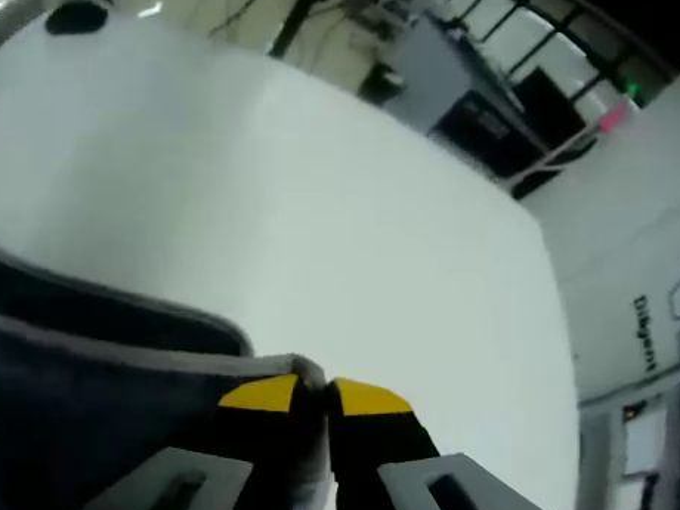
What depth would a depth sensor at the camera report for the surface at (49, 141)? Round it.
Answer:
The surface at (49, 141) sits about 17 centimetres away.
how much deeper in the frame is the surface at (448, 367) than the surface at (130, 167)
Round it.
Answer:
Close to 11 centimetres.
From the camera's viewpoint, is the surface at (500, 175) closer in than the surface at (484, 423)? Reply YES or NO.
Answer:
NO.
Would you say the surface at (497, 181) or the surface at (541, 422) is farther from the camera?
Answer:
The surface at (497, 181) sits farther back.
